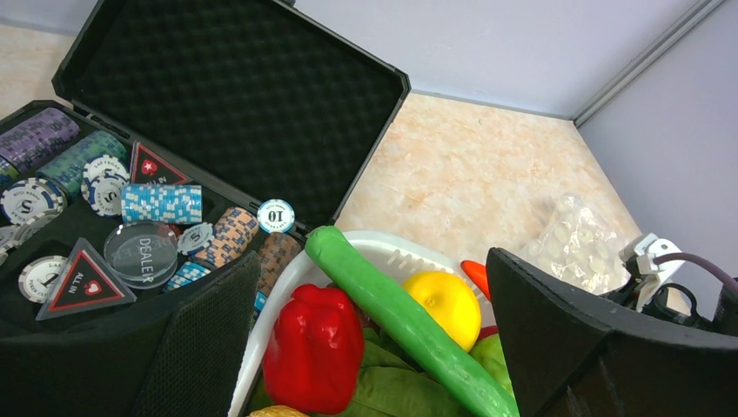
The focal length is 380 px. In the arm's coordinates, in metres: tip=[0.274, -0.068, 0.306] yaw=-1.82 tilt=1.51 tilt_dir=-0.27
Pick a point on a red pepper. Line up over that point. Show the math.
Red pepper: at (313, 354)
Going straight down, the gripper lands at: (305, 345)
Error right in the image ≈ 0.007 m
Error up in the image ≈ -0.004 m
Image right, in the arm's axes = (cos(yaw), sin(yaw)) = (cos(-1.82), sin(-1.82)) = (-0.247, -0.969)
Image up, in the arm's axes = (-sin(yaw), cos(yaw)) = (0.969, -0.247)
Move = error right · image right + error up · image up = 0.007 · (-0.247, -0.969) + (-0.004) · (0.969, -0.247) = (-0.006, -0.006) m
Target = tip + move = (0.274, -0.068) + (-0.006, -0.006) = (0.268, -0.074) m
Length of the move = √((-0.006)² + (-0.006)²) = 0.008 m
Already lined up (within 0.02 m)? 0.008 < 0.02, so yes
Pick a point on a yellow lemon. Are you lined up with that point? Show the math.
Yellow lemon: at (437, 288)
Going straight down, the gripper lands at: (305, 345)
Error right in the image ≈ 0.100 m
Error up in the image ≈ 0.054 m
Image right, in the arm's axes = (cos(yaw), sin(yaw)) = (cos(-1.82), sin(-1.82)) = (-0.247, -0.969)
Image up, in the arm's axes = (-sin(yaw), cos(yaw)) = (0.969, -0.247)
Move = error right · image right + error up · image up = 0.100 · (-0.247, -0.969) + 0.054 · (0.969, -0.247) = (0.028, -0.110) m
Target = tip + move = (0.274, -0.068) + (0.028, -0.110) = (0.302, -0.178) m
Length of the move = √(0.028² + (-0.110)²) = 0.114 m
Lined up (within 0.02 m)? 0.114 ≥ 0.02, so no
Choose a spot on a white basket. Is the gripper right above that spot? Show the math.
White basket: at (395, 255)
Going straight down, the gripper lands at: (305, 345)
Error right in the image ≈ 0.076 m
Error up in the image ≈ 0.093 m
Image right, in the arm's axes = (cos(yaw), sin(yaw)) = (cos(-1.82), sin(-1.82)) = (-0.247, -0.969)
Image up, in the arm's axes = (-sin(yaw), cos(yaw)) = (0.969, -0.247)
Move = error right · image right + error up · image up = 0.076 · (-0.247, -0.969) + 0.093 · (0.969, -0.247) = (0.071, -0.097) m
Target = tip + move = (0.274, -0.068) + (0.071, -0.097) = (0.345, -0.165) m
Length of the move = √(0.071² + (-0.097)²) = 0.120 m
Lined up (within 0.02 m)? 0.120 ≥ 0.02, so no
